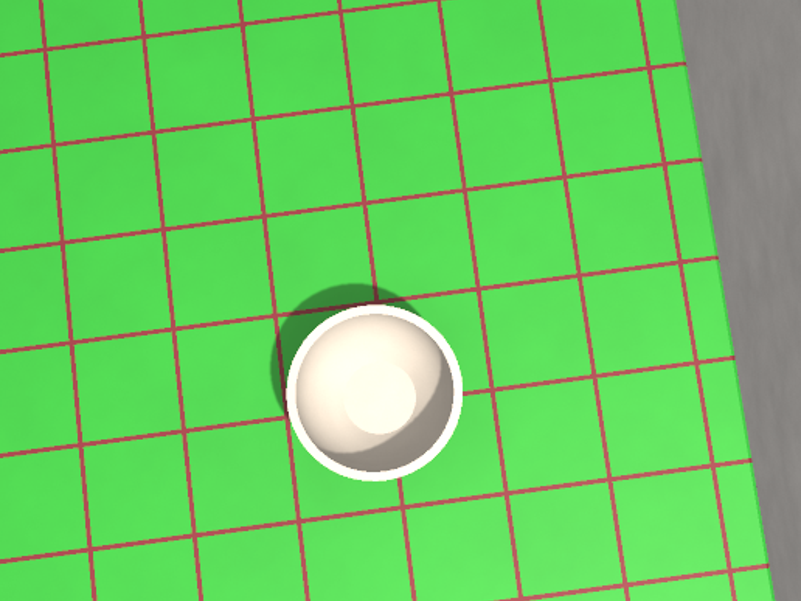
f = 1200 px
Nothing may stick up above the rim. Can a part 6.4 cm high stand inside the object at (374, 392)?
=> Nope
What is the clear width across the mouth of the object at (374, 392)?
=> 7.9 cm
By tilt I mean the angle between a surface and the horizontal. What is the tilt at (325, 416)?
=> 49°
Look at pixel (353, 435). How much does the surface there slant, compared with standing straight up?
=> 50°
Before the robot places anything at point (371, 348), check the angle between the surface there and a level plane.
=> 43°
